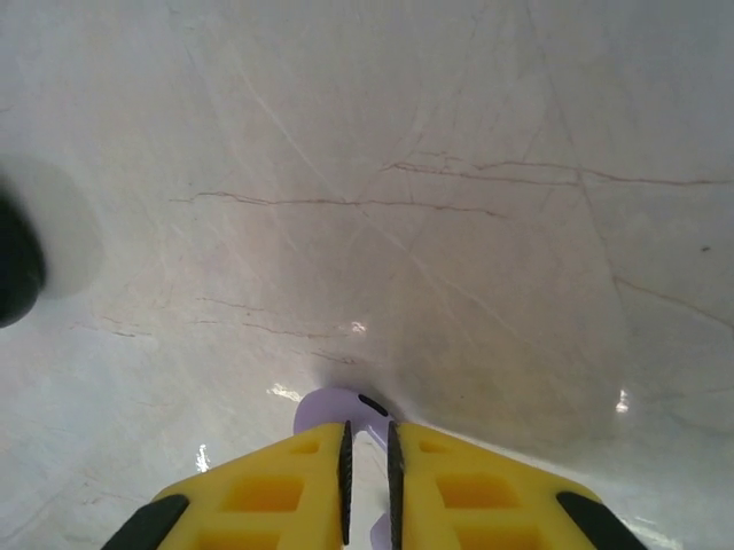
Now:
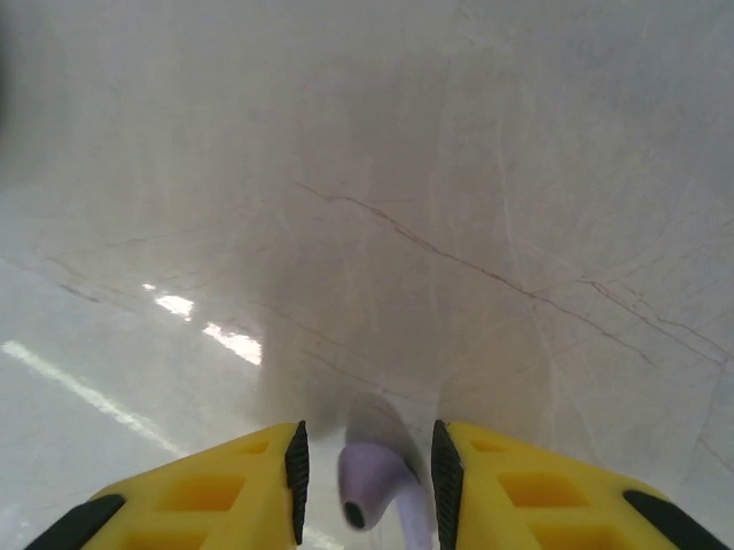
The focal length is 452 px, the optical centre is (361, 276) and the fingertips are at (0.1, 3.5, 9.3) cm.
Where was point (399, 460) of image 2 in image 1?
[356, 397]
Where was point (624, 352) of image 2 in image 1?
[469, 217]
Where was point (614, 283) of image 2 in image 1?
[413, 155]
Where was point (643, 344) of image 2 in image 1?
[481, 200]
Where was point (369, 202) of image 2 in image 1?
[212, 188]
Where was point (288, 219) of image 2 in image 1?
[180, 228]
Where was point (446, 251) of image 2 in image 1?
[276, 199]
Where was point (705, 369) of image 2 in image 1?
[564, 197]
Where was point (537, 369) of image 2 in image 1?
[405, 269]
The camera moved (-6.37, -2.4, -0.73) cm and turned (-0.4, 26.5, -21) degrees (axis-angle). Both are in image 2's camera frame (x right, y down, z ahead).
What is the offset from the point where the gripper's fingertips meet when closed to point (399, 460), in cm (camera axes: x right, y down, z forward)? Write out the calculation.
In image 1: (356, 397)
Lens distortion: small
With the camera's turn undone = (356, 397) rotated by (0.4, -26.5, 21) degrees = (82, 358)
Parallax in x = 82 − 399 = -317 px
Pixels from centre = 82 − 361 = -279 px
Depth = (focal length × move right − pixels from centre × move ahead) / parallax = (452 × (-6.37) − (-279) × (-0.73)) / (-317) = (-2879.24 − 203.67) / (-317) = -3082.91 / (-317) = 9.7 cm
Right of the camera = (x − centre x) × depth / focal length = (399 − 361) × 9.7 / 452 = 0.8 cm
Down from the camera = (y − centre y) × depth / focal length = (460 − 276) × 9.7 / 452 = 3.9 cm
Offset = (right, down, depth) − fingertips = (0.8, 3.9, 9.7) − (0.1, 3.5, 9.3) = (0.7, 0.4, 0.4) cm
Between the fingers? yes
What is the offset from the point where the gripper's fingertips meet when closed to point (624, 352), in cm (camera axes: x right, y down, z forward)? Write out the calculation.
In image 1: (469, 217)
Lens distortion: small
With the camera's turn undone = (469, 217) rotated by (0.4, -26.5, 21) degrees = (276, 218)
Parallax in x = 276 − 624 = -348 px
Pixels from centre = 276 − 361 = -85 px
Depth = (focal length × move right − pixels from centre × move ahead) / parallax = (452 × (-6.37) − (-85) × (-0.73)) / (-348) = (-2879.24 − 62.05) / (-348) = -2941.29 / (-348) = 8.5 cm
Right of the camera = (x − centre x) × depth / focal length = (624 − 361) × 8.5 / 452 = 4.9 cm
Down from the camera = (y − centre y) × depth / focal length = (352 − 276) × 8.5 / 452 = 1.4 cm
Offset = (right, down, depth) − fingertips = (4.9, 1.4, 8.5) − (0.1, 3.5, 9.3) = (4.8, -2.1, -0.8) cm
Between the fingers? no
